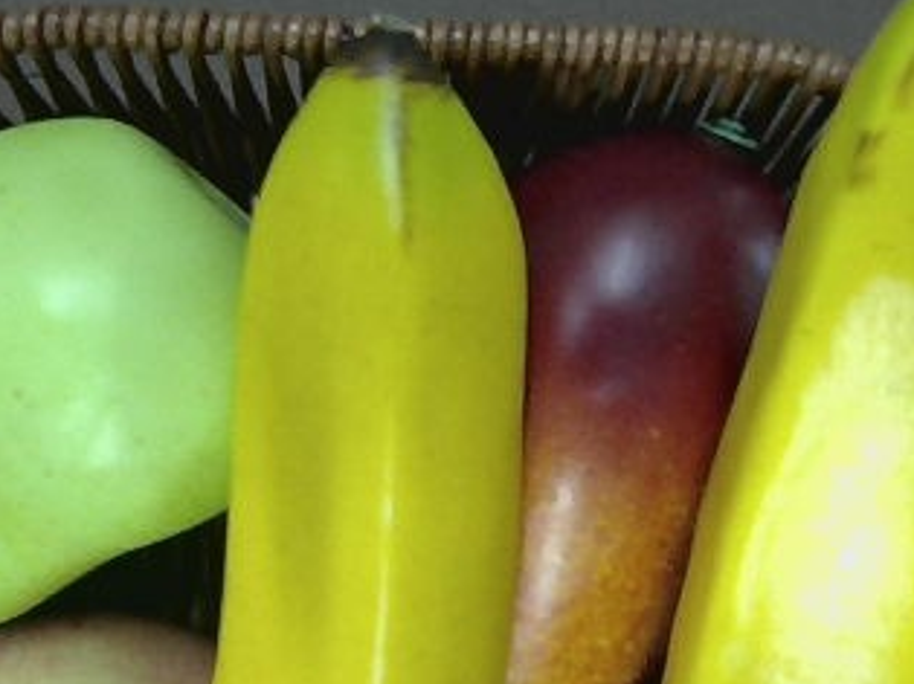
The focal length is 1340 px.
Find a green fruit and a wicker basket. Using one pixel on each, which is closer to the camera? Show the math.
Green fruit: pixel (56, 282), depth ~ 18.7 cm
Wicker basket: pixel (204, 79), depth ~ 22.5 cm
Depths: 18.7 < 22.5
Closer: green fruit
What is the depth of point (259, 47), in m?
0.217
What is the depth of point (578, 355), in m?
0.204
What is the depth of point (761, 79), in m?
0.219
